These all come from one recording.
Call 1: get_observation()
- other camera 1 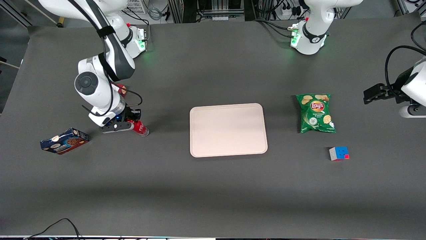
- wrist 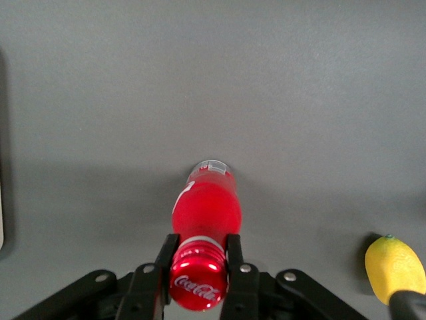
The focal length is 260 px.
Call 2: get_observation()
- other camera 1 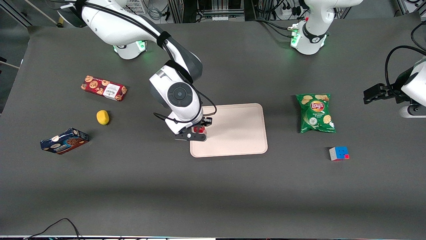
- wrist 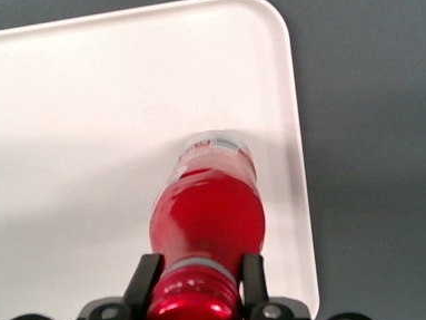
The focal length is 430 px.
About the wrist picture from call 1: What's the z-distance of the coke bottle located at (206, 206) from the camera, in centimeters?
Roughly 16.7 centimeters.
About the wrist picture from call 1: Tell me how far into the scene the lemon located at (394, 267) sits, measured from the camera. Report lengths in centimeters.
Roughly 26.4 centimeters.
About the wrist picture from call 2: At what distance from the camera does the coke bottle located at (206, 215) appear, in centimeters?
Roughly 15.9 centimeters.
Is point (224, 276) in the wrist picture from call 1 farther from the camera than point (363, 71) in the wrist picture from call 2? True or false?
False.
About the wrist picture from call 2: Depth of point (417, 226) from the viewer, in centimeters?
Roughly 27.8 centimeters.
